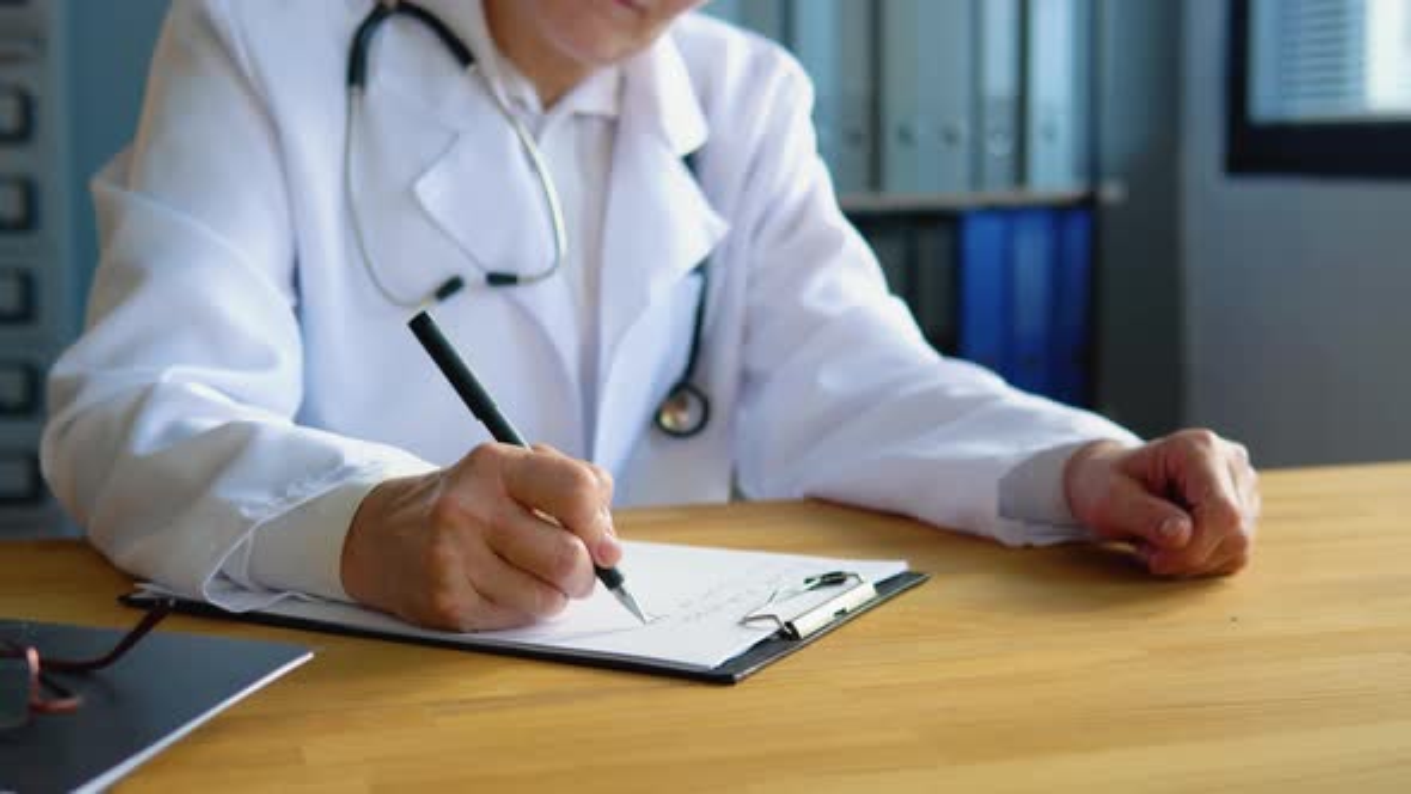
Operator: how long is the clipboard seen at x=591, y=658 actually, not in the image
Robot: 287mm
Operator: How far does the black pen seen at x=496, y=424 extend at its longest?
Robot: 148mm
